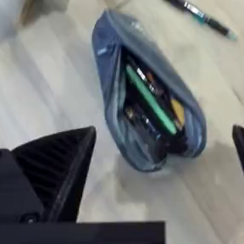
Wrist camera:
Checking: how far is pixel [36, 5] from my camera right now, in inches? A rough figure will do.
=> 19 in
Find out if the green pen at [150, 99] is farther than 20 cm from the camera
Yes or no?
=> yes
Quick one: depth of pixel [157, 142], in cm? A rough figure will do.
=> 42 cm
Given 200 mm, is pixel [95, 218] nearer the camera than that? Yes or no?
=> no
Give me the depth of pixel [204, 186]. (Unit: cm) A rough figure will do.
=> 44 cm
